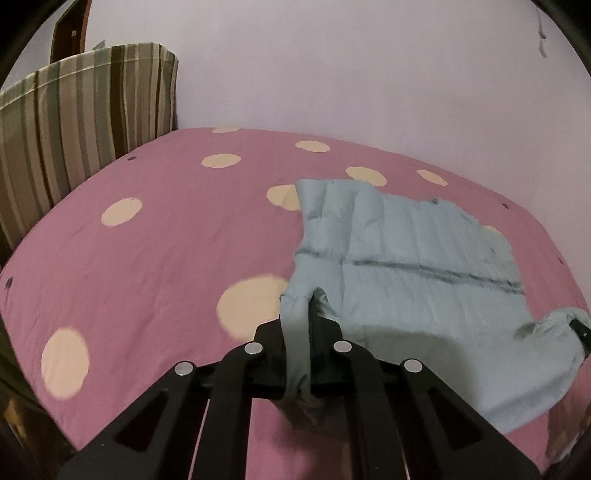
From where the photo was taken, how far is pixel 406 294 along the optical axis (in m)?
0.251

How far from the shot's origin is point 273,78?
25.53 inches

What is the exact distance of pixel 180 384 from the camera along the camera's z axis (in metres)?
0.062

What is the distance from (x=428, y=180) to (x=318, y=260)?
1.708ft

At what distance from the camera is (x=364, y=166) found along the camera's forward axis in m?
0.573

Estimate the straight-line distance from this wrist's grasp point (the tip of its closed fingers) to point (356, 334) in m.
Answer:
0.109

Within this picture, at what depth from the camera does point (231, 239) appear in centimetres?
32.0

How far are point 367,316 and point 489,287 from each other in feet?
0.798

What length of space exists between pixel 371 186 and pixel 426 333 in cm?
31.9

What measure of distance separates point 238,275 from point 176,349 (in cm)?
11.9

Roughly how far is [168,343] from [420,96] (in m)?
0.925

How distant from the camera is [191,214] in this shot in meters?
0.357

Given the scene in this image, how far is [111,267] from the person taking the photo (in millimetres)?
252

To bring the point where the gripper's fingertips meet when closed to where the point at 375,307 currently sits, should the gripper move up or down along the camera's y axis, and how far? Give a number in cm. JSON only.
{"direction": "down", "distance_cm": 2.9}

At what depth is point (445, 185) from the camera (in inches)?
22.67

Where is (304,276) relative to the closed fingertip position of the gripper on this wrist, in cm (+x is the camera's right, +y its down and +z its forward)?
(0.7, -0.4, 12.8)

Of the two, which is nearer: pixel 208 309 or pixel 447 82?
pixel 208 309

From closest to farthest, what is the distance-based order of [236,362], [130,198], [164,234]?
1. [236,362]
2. [164,234]
3. [130,198]

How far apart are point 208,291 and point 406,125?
31.90 inches

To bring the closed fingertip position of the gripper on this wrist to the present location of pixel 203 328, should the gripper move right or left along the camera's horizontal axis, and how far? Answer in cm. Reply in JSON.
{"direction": "left", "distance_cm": 9.8}

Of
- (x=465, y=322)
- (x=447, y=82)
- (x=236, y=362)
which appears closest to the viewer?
(x=236, y=362)

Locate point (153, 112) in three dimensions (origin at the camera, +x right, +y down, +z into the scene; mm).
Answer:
(-588, -557, 660)

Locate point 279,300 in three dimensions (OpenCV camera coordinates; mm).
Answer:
(-22, 57, 252)

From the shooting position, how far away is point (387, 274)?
272 millimetres

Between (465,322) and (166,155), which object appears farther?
(166,155)

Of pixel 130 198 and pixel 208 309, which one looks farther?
pixel 130 198

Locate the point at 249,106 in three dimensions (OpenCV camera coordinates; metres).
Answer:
(-0.187, -0.550, 0.736)
